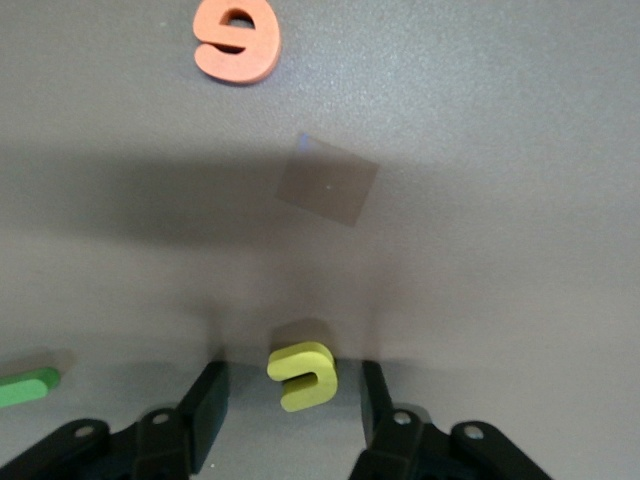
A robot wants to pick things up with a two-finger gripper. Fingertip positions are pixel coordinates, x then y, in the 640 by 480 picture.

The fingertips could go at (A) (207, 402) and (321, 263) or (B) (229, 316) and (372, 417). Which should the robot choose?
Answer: B

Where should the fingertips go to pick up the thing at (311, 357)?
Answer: [[249, 386], [362, 355]]

